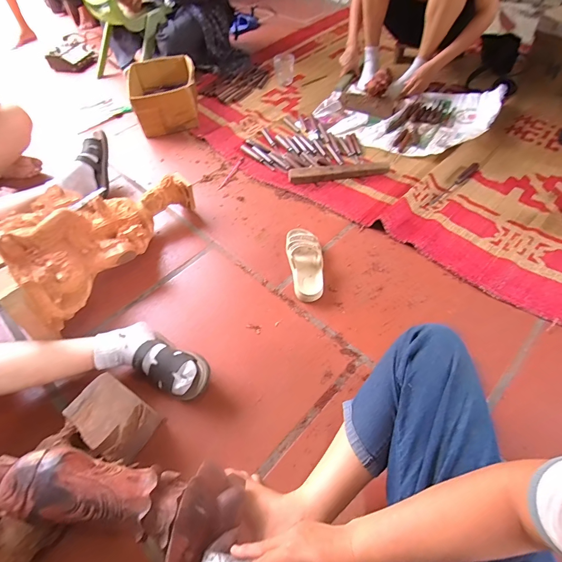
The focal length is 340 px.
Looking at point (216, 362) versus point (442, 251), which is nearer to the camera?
point (216, 362)

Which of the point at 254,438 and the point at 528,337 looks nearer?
the point at 254,438

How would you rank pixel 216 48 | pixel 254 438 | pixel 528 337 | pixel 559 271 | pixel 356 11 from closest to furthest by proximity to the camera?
pixel 254 438 → pixel 528 337 → pixel 559 271 → pixel 356 11 → pixel 216 48

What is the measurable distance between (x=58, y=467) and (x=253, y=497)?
292 millimetres

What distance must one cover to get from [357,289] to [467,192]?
1.663 ft

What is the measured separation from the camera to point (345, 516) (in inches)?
23.15

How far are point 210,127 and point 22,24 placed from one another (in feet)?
5.01

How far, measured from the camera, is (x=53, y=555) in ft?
1.81

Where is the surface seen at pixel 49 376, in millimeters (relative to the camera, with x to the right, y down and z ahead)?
(-449, 186, 657)

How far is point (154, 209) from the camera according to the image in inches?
38.04

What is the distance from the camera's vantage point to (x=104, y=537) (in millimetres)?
561

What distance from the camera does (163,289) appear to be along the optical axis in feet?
2.95

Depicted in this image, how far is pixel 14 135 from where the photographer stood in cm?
108.6

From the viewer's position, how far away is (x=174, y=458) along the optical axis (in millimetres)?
649

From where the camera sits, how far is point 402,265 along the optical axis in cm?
89.1

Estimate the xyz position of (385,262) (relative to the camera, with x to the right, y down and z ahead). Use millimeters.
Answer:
(277, -50, 900)

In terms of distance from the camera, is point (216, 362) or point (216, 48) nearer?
point (216, 362)

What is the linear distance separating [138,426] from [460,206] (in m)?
1.01

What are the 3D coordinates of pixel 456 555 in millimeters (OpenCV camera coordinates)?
(186, 292, 360)

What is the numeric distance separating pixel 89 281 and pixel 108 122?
0.89 m

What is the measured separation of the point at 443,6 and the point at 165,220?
1.18 m

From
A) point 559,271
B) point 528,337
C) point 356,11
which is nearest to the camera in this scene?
point 528,337

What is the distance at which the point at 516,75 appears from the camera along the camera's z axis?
4.955 feet
